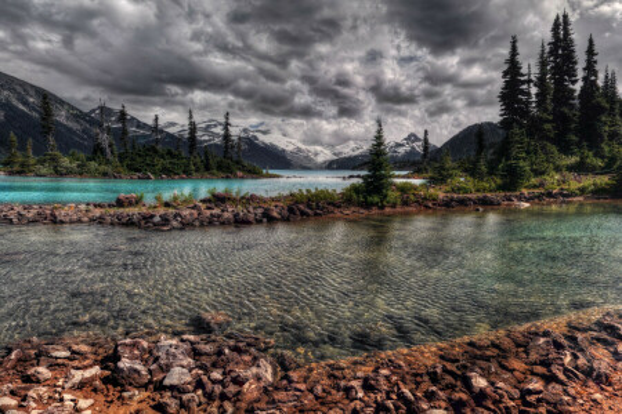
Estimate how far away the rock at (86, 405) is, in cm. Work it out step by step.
Edge pixels: (76, 403), (93, 403)
Physical size: about 30.7 cm
Size in the image = 93 - 76 = 17 px
Focal length: about 300 px
Depth = focal length * physical size / size in the image = 300 * 30.7 / 17 = 541.8 cm
